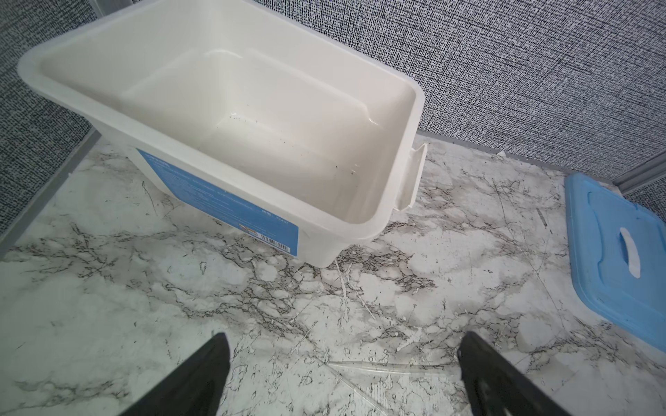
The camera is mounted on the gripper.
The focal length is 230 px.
What tool-frame translation puts the tip on the white bin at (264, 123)?
1: right by 0.138 meters / down by 0.035 meters / forward by 0.390 meters 2: left by 0.138 meters / down by 0.035 meters / forward by 0.390 meters 3: right by 0.138 meters / up by 0.035 meters / forward by 0.390 meters 4: left by 0.138 meters / up by 0.035 meters / forward by 0.390 meters
4
